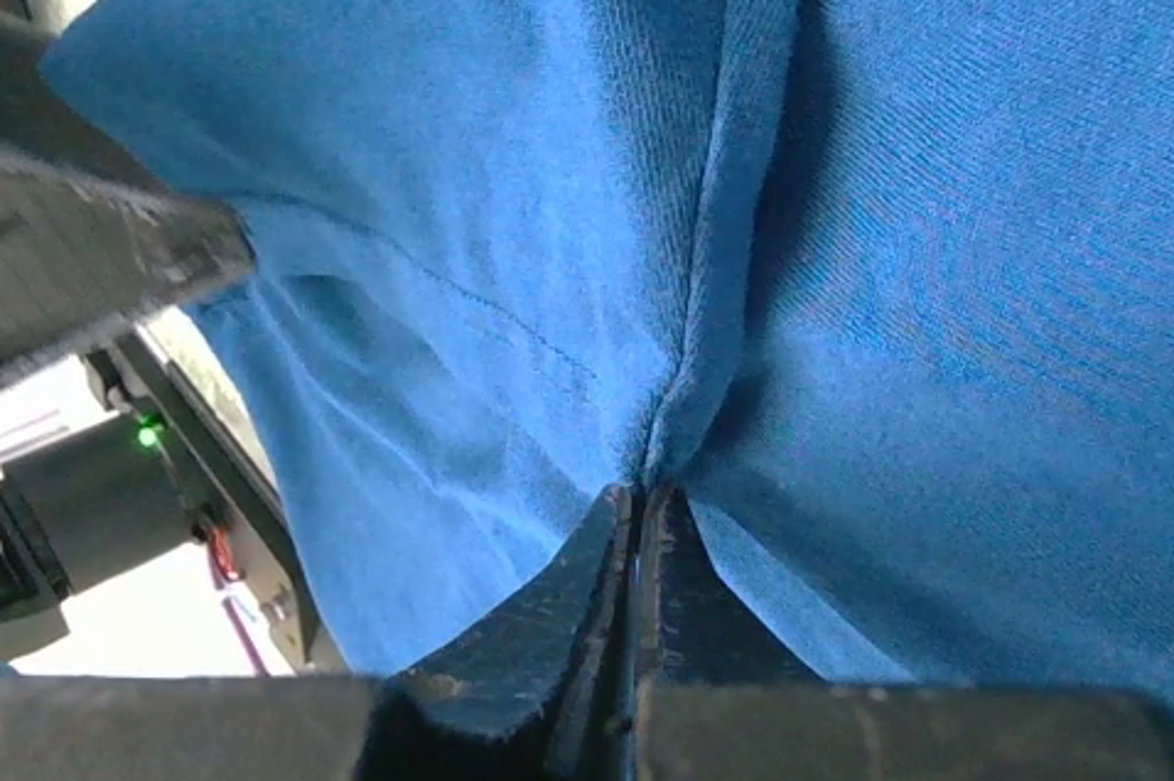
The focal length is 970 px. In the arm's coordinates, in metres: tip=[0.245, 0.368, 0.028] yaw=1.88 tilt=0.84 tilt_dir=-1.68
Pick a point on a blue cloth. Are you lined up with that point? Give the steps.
Blue cloth: at (934, 182)
Spot straight below the gripper: (693, 477)
Offset right in the image: about 0.037 m
Offset up in the image: about 0.059 m
Image right, in the arm's axes = (cos(yaw), sin(yaw)) = (cos(1.88), sin(1.88)) = (-0.304, 0.953)
Image up, in the arm's axes = (-sin(yaw), cos(yaw)) = (-0.953, -0.304)
Move = offset right * image right + offset up * image up = 0.037 * (-0.304, 0.953) + 0.059 * (-0.953, -0.304) = (-0.067, 0.017) m
Goal = tip + move = (0.245, 0.368) + (-0.067, 0.017) = (0.178, 0.385) m
Distance to move = sqrt((-0.067)^2 + 0.017^2) = 0.069 m
Lined up (within 0.02 m)? 0.069 >= 0.02, so no
